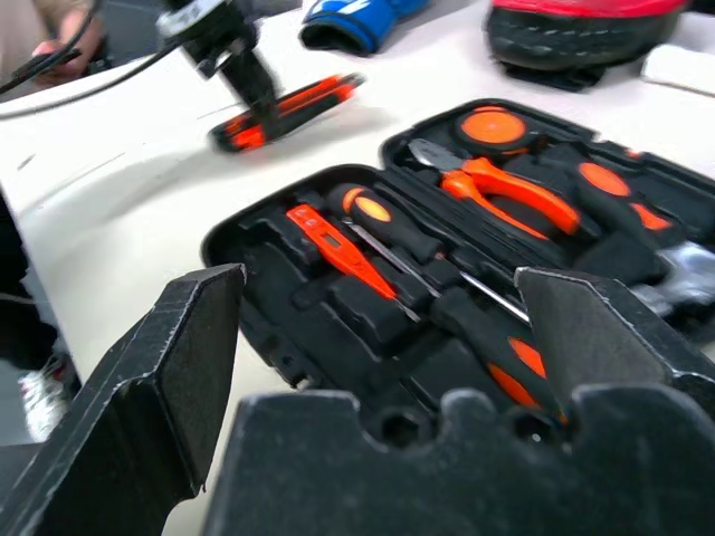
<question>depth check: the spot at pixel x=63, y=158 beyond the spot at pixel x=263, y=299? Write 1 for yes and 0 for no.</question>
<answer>1</answer>
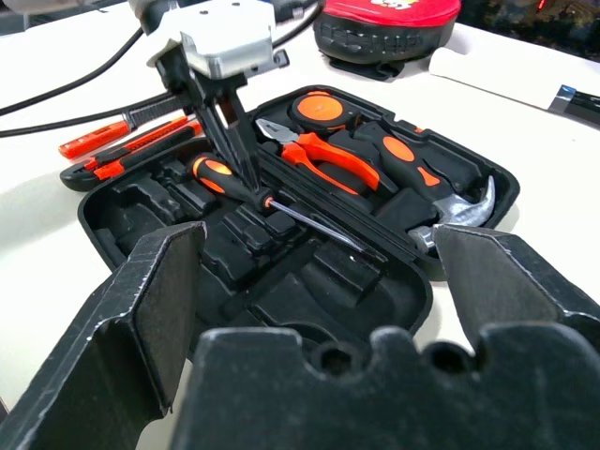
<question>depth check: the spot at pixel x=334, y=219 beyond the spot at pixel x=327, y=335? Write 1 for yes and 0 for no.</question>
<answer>1</answer>
